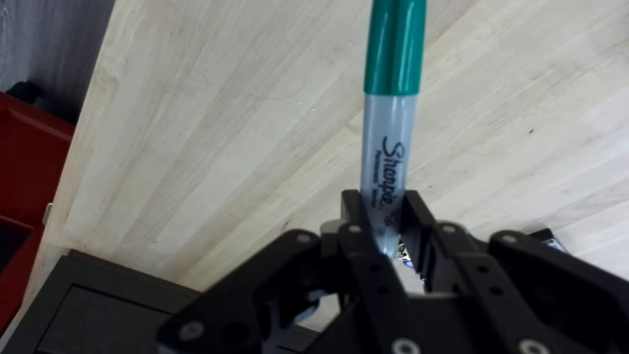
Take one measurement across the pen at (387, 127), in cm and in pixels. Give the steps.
Physical size ≈ 1.9 cm
Edges: (363, 125), (411, 129)
Apparent size = sqrt((411 - 363)^2 + (129 - 125)^2) = 48 px
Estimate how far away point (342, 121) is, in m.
0.382
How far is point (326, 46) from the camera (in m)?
0.321
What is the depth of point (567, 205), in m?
0.460
